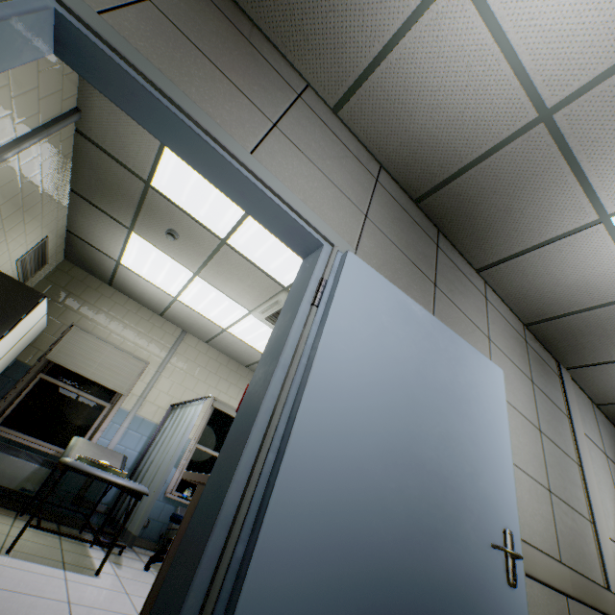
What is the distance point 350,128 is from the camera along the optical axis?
7.82 feet

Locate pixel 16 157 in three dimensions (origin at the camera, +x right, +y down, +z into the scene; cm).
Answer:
(-253, -131, 267)

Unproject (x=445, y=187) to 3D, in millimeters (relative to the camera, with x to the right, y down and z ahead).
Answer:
(1133, -983, 2527)

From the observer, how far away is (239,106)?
1.70m

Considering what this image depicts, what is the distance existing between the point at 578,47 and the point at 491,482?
244cm

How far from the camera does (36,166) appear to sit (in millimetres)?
2990

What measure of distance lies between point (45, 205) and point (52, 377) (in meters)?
2.76

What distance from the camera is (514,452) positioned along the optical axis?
2.33 meters

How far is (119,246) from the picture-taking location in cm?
452

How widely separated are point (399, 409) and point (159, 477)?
3643 mm

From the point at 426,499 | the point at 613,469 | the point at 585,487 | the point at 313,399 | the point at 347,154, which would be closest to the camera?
the point at 313,399

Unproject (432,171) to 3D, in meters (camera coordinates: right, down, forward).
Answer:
(1.00, -1.09, 2.46)

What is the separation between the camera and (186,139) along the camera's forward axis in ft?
4.87

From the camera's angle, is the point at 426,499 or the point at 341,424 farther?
the point at 426,499

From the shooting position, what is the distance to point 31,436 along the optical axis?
174 inches

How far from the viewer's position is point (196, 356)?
6137 millimetres

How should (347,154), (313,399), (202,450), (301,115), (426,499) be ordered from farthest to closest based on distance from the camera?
1. (202,450)
2. (347,154)
3. (301,115)
4. (426,499)
5. (313,399)

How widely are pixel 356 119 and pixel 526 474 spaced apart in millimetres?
2967

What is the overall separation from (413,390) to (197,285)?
3.96 meters

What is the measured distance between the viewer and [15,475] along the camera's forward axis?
4.04 meters

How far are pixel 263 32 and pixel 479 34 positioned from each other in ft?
4.44

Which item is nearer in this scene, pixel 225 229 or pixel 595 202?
pixel 595 202

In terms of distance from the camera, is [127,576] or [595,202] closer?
[595,202]
